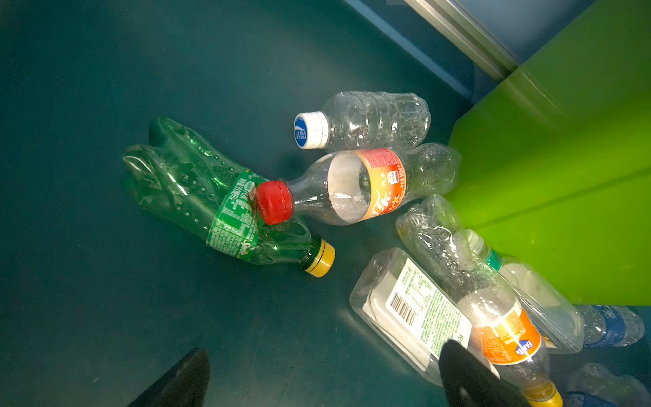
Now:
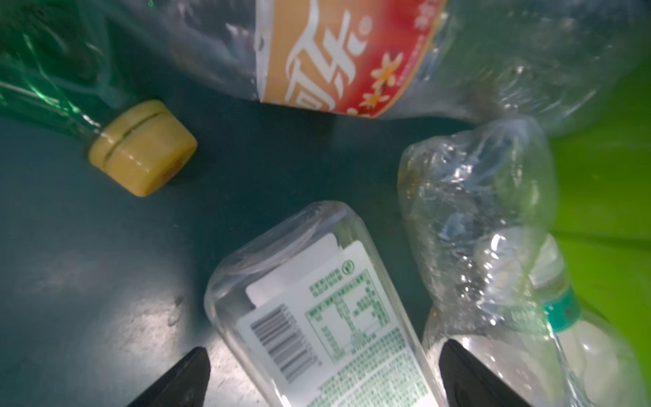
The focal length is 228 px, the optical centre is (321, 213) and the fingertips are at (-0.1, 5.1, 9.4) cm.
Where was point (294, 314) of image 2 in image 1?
[401, 295]
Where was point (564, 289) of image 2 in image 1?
[489, 250]
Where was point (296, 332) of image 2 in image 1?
[404, 302]
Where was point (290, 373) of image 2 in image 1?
[409, 322]
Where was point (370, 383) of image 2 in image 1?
[438, 319]
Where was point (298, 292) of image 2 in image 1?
[399, 285]
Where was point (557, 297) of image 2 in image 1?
[489, 254]
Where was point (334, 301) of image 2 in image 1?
[411, 284]
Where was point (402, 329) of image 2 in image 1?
[438, 289]
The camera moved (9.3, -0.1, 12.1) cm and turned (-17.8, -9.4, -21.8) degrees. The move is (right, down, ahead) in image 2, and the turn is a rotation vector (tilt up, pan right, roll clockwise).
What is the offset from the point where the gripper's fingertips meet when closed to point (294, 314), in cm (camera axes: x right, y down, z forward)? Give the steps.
In image 1: (401, 295)
Lens distortion: small
With the camera's turn undone = (401, 295) rotated by (17.8, 9.4, 21.8) degrees = (413, 255)
Shift in x = 413 - 294 = 119 px
Pixels from centre = 413 - 321 = 92 px
Depth = (focal length * move right - pixels from centre * move ahead) / shift = (228 * 9.3 - 92 * 12.1) / 119 = (2120.4 - 1113.2) / 119 = 1007.2 / 119 = 8.5 cm
Right of the camera ~ -1.0 cm
Down from the camera ~ 3.5 cm
From the fingertips = (right, down, depth) - fingertips = (-1.0, 3.5, 8.5) - (-0.1, 5.1, 9.4) = (-0.9, -1.6, -0.9) cm
If I closed now, would that point be between the fingertips? no
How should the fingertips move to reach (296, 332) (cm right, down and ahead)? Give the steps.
In image 1: (404, 302)
Lens distortion: small
With the camera's turn undone = (404, 302) rotated by (17.8, 9.4, 21.8) degrees = (413, 261)
Shift in x = 413 - 296 = 117 px
Pixels from centre = 413 - 321 = 92 px
Depth = (focal length * move right - pixels from centre * move ahead) / shift = (228 * 9.3 - 92 * 12.1) / 117 = (2120.4 - 1113.2) / 117 = 1007.2 / 117 = 8.6 cm
Right of the camera ~ -0.9 cm
Down from the camera ~ 4.2 cm
From the fingertips = (right, down, depth) - fingertips = (-0.9, 4.2, 8.6) - (-0.1, 5.1, 9.4) = (-0.8, -0.9, -0.8) cm
If I closed now, would that point be between the fingertips? maybe
